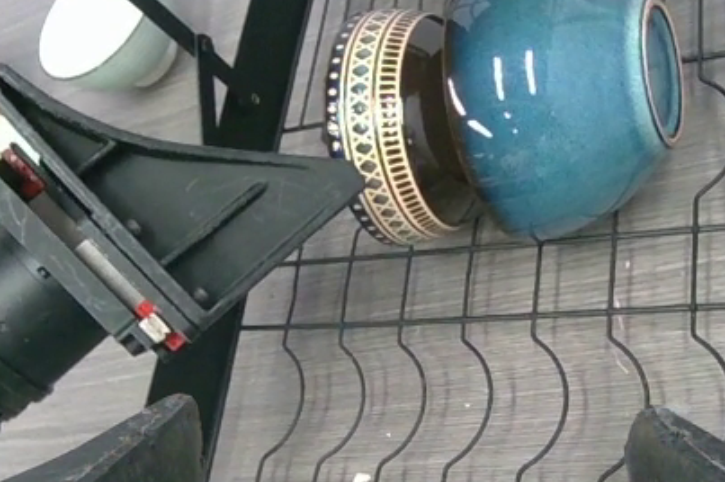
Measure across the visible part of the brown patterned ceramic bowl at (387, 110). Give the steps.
Actual span ≈ 10.1 cm
Edges: (370, 13), (415, 241)
Apparent span = √((415 − 370)² + (241 − 13)²) = 232 px
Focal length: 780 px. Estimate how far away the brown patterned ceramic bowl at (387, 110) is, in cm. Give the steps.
Distance = focal length × actual span ÷ apparent span = 780 × 10.1 ÷ 232 = 34.0 cm
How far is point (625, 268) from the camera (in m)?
0.367
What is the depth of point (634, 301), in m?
0.359
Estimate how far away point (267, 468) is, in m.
0.424
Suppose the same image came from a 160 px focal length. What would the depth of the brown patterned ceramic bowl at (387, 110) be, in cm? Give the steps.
Distance = focal length × actual span ÷ apparent span = 160 × 10.1 ÷ 232 = 7.0 cm
